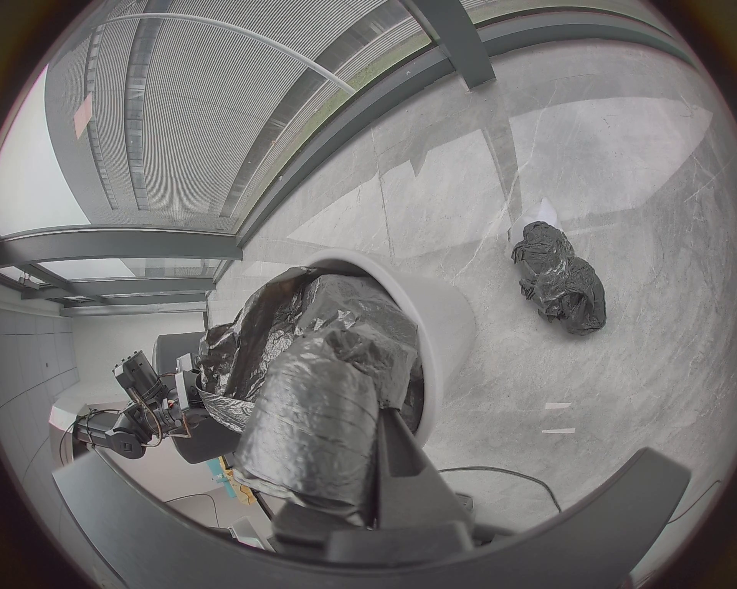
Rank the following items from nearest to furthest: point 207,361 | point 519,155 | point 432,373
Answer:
point 432,373
point 207,361
point 519,155

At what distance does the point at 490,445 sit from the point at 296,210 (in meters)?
0.878

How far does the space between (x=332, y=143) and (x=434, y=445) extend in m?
0.832

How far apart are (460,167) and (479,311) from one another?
0.259 meters

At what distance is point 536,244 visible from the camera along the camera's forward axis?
0.185 m

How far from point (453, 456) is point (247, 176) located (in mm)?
1105

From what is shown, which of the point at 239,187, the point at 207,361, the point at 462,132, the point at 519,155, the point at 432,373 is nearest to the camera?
the point at 432,373

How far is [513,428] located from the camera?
0.258 m

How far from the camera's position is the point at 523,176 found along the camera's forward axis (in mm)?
235

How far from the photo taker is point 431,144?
334mm

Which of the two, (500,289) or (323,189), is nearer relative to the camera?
(500,289)

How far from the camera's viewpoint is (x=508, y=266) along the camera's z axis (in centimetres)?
27.1

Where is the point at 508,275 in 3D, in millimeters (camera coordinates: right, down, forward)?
(220, -32, 272)

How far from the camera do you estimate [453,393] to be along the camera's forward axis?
33.8 centimetres

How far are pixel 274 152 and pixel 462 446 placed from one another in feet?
3.254

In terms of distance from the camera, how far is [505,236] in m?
0.269

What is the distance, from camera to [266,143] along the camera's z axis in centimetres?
51.7

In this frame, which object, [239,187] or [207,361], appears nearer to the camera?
[207,361]

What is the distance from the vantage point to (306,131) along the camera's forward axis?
510 millimetres

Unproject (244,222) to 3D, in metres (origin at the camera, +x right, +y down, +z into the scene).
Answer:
(-0.717, -0.424, 1.004)

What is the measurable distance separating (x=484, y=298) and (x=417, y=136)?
36.1cm

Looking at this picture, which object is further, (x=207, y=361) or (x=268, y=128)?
(x=268, y=128)

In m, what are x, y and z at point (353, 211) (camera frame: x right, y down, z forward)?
(-0.037, -0.215, 0.488)
